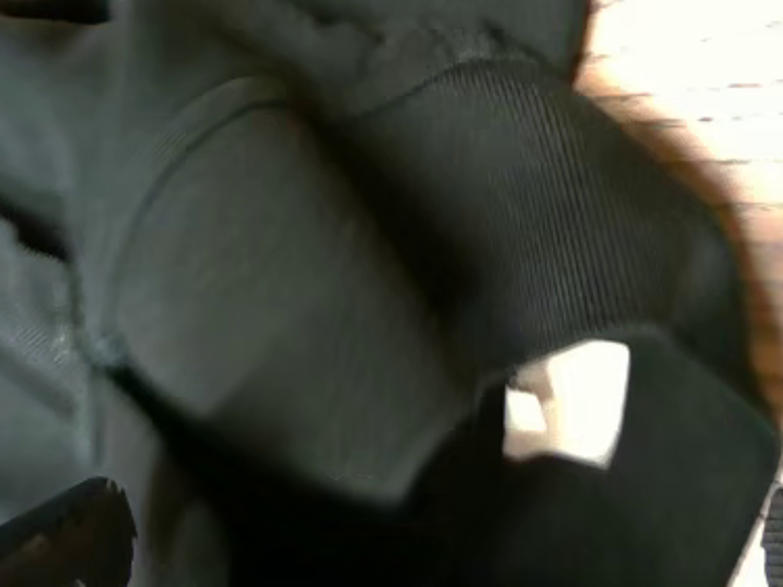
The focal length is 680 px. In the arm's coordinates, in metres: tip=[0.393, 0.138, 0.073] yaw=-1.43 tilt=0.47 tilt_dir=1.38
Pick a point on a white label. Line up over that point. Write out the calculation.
White label: pixel (568, 397)
Going straight down, the gripper lands at: (587, 334)
Gap right in the image ≈ -0.004 m
Gap up in the image ≈ -0.018 m
Image right, in the arm's axes = (cos(yaw), sin(yaw)) = (cos(-1.43), sin(-1.43)) = (0.140, -0.990)
Image up, in the arm's axes = (-sin(yaw), cos(yaw)) = (0.990, 0.140)
Move = gap right × image right + gap up × image up = -0.004 × (0.140, -0.990) + (-0.018) × (0.990, 0.140) = (-0.018, 0.001) m
New position = tip + move = (0.393, 0.138) + (-0.018, 0.001) = (0.375, 0.139) m
Length of the move = √((-0.018)² + 0.001²) = 0.018 m
Lined up before moving (within 0.02 m)? 0.018 < 0.02, so yes
